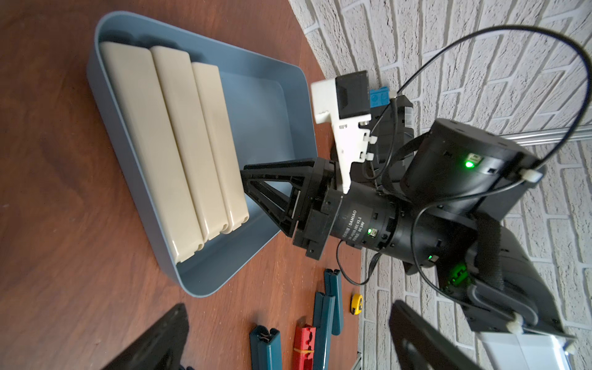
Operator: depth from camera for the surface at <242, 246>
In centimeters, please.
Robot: Looks like 22.6 cm.
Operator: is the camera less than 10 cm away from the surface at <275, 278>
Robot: No
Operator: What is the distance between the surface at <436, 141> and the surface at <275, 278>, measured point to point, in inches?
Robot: I'd say 10.4 in.
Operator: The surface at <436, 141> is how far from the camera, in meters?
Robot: Estimated at 0.172 m.
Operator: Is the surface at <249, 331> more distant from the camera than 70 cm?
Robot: No
